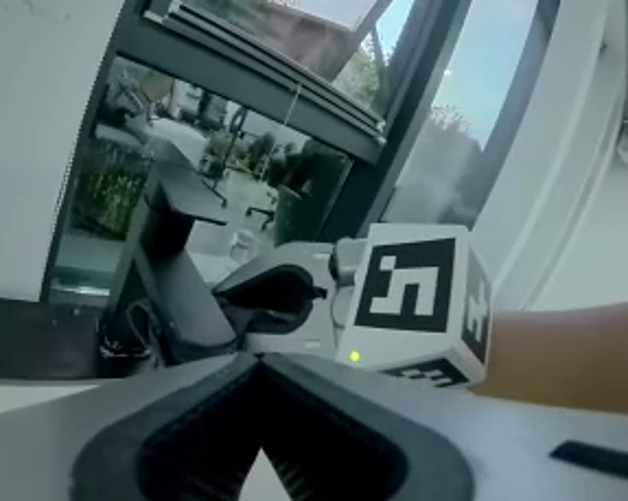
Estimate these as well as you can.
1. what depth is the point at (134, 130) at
0.608 metres
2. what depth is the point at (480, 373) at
0.179 metres
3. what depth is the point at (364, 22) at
0.714 metres
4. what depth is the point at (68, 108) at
0.223 metres
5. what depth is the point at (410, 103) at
0.882 metres
